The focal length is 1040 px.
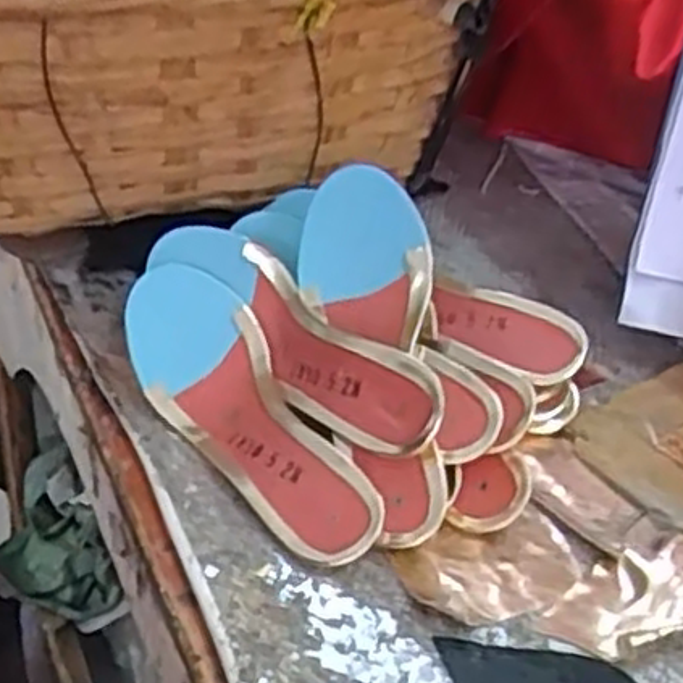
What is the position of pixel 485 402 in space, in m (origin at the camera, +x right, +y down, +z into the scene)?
(0.070, 0.031, 0.524)

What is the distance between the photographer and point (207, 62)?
22.23 inches

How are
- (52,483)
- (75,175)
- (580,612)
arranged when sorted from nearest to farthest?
(580,612), (75,175), (52,483)

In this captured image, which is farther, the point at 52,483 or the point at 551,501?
the point at 52,483

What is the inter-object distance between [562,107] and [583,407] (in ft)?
1.113

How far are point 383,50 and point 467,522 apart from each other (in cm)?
27.4

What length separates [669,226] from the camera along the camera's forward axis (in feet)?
2.071

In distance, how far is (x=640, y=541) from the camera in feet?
1.704

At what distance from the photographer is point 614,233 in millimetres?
761

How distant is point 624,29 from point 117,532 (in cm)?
49.6

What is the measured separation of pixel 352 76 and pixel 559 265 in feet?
0.693

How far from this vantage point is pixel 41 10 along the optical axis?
0.522 meters

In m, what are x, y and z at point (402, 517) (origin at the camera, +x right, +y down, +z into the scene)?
(0.029, 0.085, 0.498)

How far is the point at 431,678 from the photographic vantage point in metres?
0.445

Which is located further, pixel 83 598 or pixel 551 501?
pixel 83 598

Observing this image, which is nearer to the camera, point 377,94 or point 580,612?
point 580,612

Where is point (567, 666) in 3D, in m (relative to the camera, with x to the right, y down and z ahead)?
(0.099, 0.143, 0.459)

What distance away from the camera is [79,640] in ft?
3.716

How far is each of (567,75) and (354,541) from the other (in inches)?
19.05

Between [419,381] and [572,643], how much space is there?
0.455 ft

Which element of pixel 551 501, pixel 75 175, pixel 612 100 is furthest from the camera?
pixel 612 100

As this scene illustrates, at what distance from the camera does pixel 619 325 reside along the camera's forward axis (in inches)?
25.54

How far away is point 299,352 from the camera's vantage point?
21.77 inches
